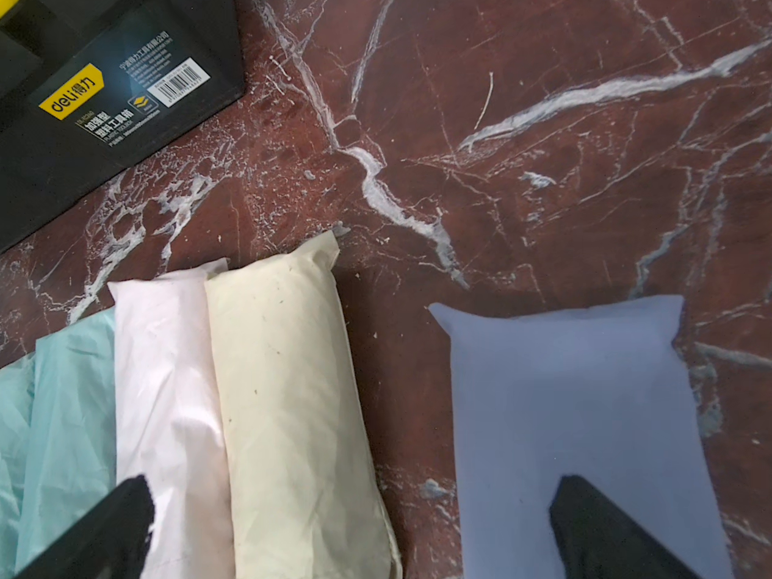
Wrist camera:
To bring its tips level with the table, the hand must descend 10 centimetres.
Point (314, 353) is 4 centimetres above the table.
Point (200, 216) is 0 centimetres above the table.
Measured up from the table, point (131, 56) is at 7 centimetres.
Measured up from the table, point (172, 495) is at 4 centimetres.
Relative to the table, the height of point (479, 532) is 4 centimetres.
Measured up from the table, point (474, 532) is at 4 centimetres.
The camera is 19 centimetres above the table.
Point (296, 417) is 4 centimetres above the table.
